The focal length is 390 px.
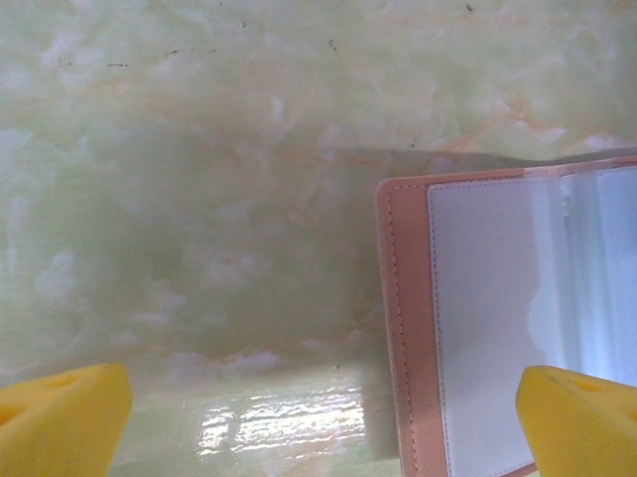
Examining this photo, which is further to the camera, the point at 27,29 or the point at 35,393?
the point at 27,29

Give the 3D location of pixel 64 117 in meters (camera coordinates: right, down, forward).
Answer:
(-0.076, -0.036, 0.115)

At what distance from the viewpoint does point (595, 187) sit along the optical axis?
0.137m

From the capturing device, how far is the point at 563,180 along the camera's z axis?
13.6 centimetres

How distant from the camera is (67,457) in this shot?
7.2 centimetres

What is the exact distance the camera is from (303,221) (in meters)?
0.129

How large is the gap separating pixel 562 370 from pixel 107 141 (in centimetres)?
13.4

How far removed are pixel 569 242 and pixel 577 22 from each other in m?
0.084

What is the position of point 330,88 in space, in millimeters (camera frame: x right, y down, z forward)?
(4, -50, 130)

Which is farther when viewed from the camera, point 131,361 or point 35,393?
point 131,361

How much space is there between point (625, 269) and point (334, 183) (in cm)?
11.2

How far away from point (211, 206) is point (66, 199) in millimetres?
42

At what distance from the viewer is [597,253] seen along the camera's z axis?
5.47 inches

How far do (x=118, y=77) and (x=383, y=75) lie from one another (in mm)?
84

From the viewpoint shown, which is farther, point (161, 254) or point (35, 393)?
point (161, 254)

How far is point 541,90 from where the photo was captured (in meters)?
0.144

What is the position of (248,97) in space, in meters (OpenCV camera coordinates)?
(-0.022, -0.045, 0.125)

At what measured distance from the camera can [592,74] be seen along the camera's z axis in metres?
0.148

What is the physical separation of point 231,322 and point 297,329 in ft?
0.070

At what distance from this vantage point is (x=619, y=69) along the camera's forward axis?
0.150m

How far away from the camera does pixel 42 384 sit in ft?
0.251
